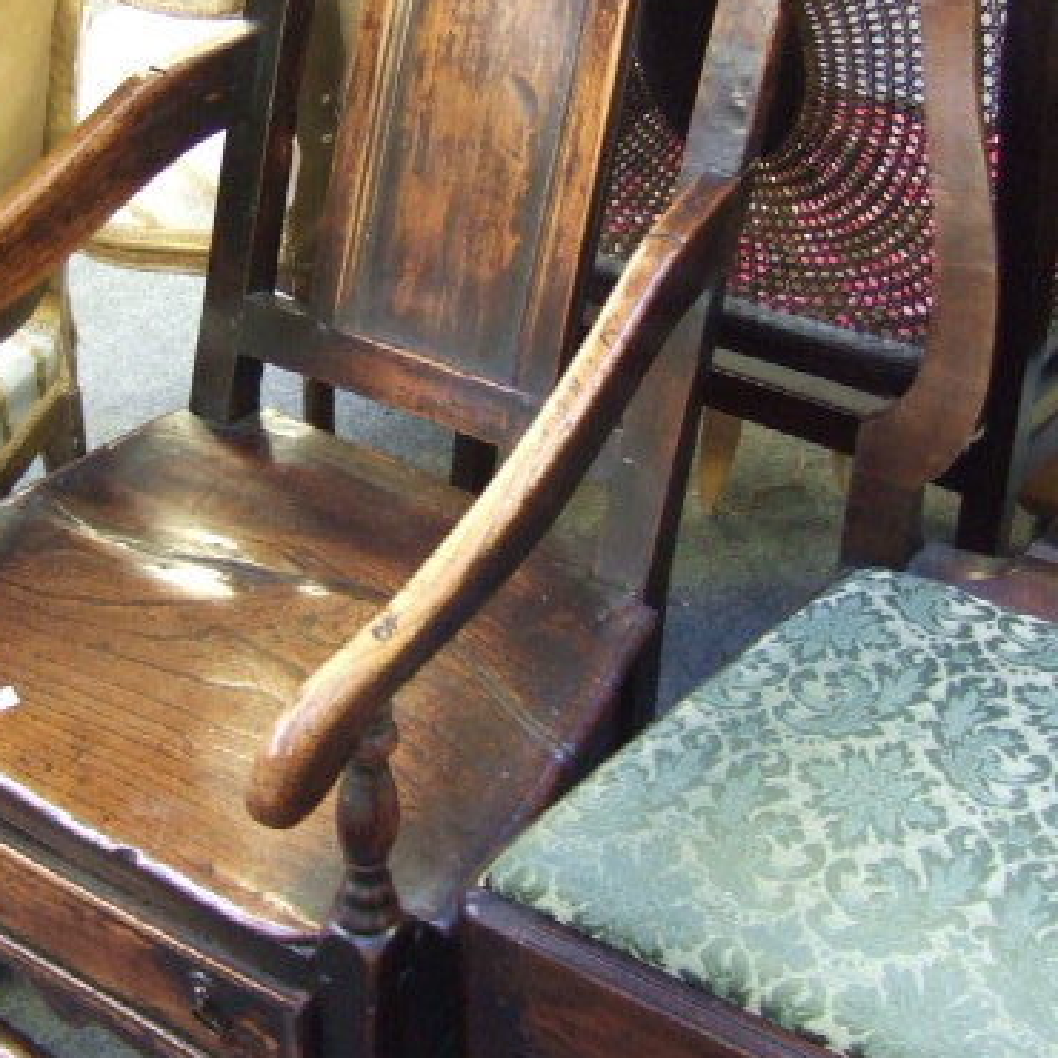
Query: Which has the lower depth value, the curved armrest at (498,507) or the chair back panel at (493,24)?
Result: Between the curved armrest at (498,507) and the chair back panel at (493,24), the one more in the foreground is the curved armrest.
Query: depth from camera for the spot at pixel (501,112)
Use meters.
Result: The camera's distance to the spot at pixel (501,112) comes out to 2.10 metres.
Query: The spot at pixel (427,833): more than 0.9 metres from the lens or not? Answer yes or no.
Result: Yes
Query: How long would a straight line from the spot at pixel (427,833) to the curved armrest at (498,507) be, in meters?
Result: The direct distance between the spot at pixel (427,833) and the curved armrest at (498,507) works out to 0.23 metres.
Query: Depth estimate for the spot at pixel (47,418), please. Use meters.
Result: Seen from the camera, the spot at pixel (47,418) lies at a depth of 2.40 metres.
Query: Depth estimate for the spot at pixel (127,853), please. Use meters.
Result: The spot at pixel (127,853) sits 1.87 metres from the camera.
